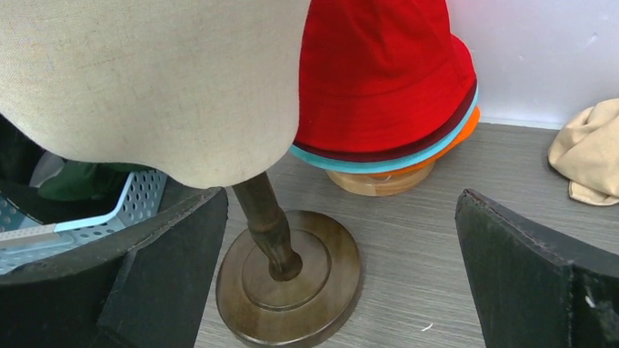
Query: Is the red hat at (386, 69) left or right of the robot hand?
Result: right
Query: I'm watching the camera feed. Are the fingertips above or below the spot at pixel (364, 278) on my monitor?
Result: above
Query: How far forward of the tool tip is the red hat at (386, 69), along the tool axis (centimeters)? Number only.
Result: 19.7
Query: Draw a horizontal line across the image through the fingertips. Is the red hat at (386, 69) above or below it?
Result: above
